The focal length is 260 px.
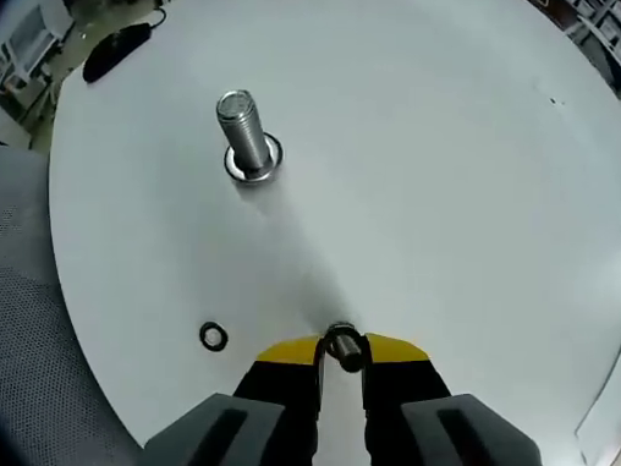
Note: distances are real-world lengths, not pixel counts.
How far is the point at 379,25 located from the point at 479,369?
1.115 ft

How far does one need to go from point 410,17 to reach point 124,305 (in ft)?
1.35

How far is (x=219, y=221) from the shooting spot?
0.16 meters

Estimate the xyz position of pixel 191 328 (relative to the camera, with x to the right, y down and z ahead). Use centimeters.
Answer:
(-7.7, 6.1, 14.5)

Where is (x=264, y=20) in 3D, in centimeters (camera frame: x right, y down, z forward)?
(-5.7, -23.4, 21.2)

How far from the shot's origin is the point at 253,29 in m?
0.21

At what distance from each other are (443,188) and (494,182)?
53 millimetres

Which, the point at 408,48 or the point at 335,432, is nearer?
the point at 335,432

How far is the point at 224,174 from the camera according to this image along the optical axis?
16.8 centimetres

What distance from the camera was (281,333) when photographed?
14.5cm

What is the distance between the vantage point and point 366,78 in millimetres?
187

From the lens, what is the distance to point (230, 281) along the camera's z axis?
5.97 inches

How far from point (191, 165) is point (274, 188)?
6.7cm

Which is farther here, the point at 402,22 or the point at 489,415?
the point at 402,22

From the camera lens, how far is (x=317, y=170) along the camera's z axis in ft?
0.55

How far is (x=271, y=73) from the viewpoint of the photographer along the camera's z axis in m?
0.19

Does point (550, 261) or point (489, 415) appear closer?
point (489, 415)
